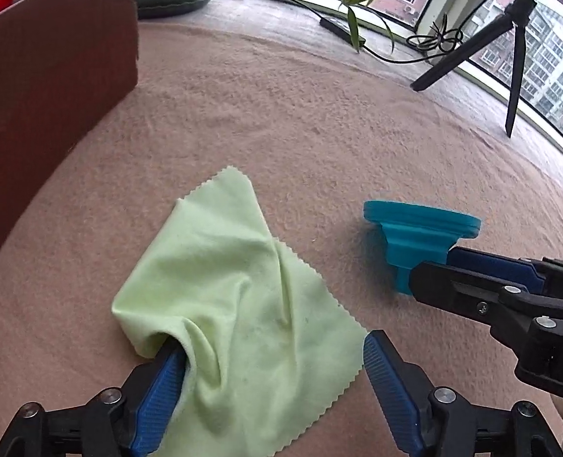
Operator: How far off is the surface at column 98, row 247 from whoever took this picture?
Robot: Estimated at 12.7 centimetres.
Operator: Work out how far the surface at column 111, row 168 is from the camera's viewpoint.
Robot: The surface at column 111, row 168 sits about 15.1 centimetres away.
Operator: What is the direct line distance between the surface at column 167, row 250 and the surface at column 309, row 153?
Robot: Looks like 10.8 centimetres.
